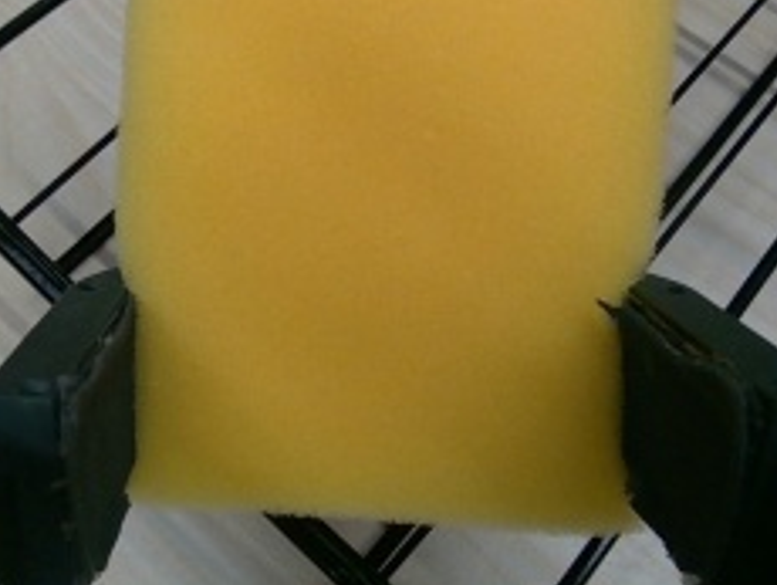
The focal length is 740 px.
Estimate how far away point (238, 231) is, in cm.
9.2
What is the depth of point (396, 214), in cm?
9.1
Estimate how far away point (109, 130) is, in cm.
20.7
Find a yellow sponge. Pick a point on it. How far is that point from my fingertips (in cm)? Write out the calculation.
Where the fingertips would meet: at (364, 312), depth ≈ 11.2 cm
Yellow sponge: at (400, 69), depth ≈ 9.0 cm
Ahead = object depth - fingertip depth = 9.0 - 11.2 = -2.2 cm
Right of the fingertips ≈ 0.3 cm
Down from the fingertips ≈ -3.1 cm
Distance = √(ahead² + right² + down²) = √((-2.2)² + 0.3² + (-3.1)²) = 3.8 cm
